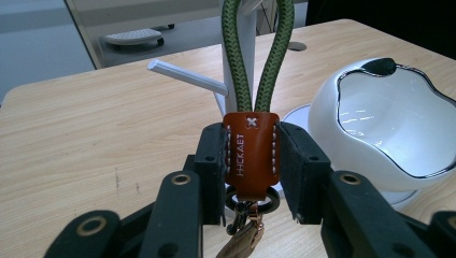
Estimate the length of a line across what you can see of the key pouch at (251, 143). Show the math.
Physical span ~ 3.6 cm
Edge pixels: (251, 112), (251, 200)
Span in the image = 200 - 112 = 88 px
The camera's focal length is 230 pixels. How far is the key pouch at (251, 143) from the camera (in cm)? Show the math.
Distance = focal length * physical span / span in the image = 230 * 3.6 / 88 = 9.4 cm
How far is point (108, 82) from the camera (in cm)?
42.0
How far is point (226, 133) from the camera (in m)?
0.097
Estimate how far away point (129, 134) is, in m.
0.322
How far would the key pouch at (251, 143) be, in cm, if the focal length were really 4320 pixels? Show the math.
Distance = focal length * physical span / span in the image = 4320 * 3.6 / 88 = 176.7 cm
